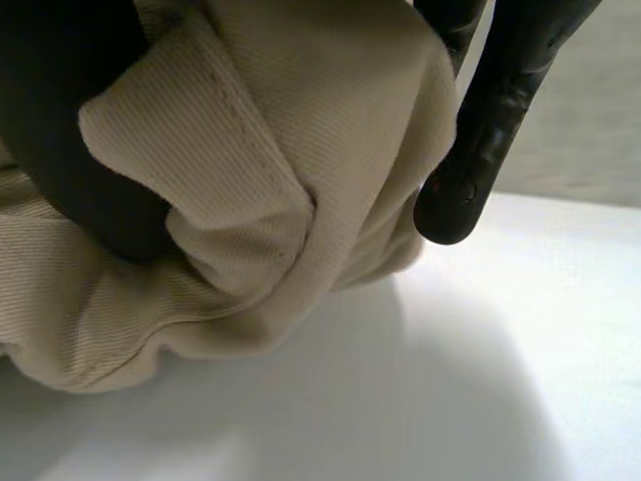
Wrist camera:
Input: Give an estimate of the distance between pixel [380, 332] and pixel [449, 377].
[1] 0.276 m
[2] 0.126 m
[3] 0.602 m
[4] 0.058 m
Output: 4
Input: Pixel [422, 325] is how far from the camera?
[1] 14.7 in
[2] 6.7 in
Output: 1
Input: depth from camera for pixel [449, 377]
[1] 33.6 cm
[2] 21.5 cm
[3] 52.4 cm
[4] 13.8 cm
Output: 1
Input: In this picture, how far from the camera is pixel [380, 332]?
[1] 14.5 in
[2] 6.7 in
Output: 1
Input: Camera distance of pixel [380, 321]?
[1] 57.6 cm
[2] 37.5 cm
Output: 2
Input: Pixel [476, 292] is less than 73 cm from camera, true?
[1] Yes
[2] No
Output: 1
